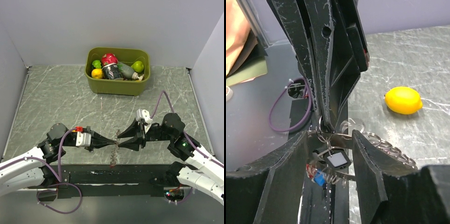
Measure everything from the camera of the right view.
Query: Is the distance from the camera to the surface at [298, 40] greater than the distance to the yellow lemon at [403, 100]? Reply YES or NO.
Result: NO
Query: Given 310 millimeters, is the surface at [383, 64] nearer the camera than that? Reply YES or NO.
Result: NO
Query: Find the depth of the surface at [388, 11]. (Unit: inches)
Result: Maybe 26.3 inches.
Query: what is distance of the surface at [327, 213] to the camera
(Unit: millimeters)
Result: 365 millimeters or so.
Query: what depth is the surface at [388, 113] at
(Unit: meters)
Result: Close to 0.484 meters.
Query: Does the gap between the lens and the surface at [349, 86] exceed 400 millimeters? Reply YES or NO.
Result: NO
